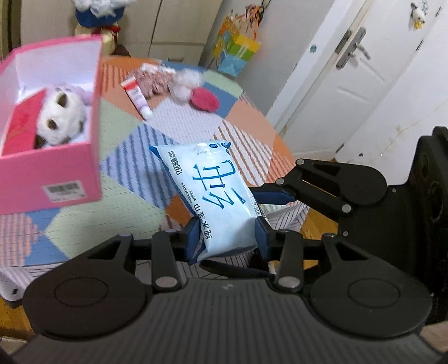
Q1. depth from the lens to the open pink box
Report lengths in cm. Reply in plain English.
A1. Around 16.1 cm.

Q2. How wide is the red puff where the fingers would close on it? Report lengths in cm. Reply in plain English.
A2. 5.9 cm

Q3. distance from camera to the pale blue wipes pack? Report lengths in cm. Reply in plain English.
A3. I'd say 16.4 cm.

